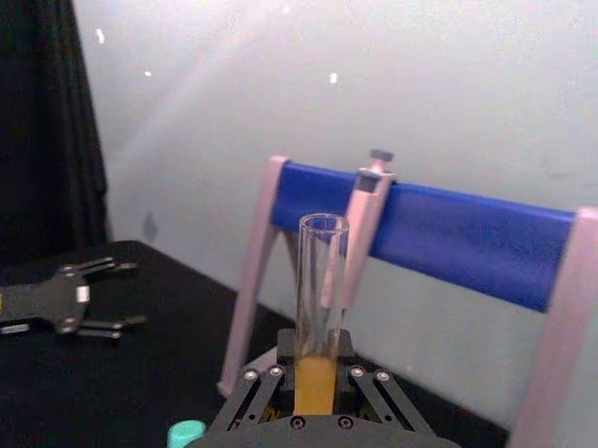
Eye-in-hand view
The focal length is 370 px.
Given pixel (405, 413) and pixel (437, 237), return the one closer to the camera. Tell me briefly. Pixel (405, 413) is closer to the camera.
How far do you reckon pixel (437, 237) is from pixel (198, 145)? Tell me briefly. They're about 50 centimeters apart.
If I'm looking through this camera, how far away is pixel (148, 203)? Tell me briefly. 83 centimeters or so.
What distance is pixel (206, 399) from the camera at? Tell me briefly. 42 centimeters, roughly.
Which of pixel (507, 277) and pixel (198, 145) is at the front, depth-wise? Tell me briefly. That's pixel (507, 277).
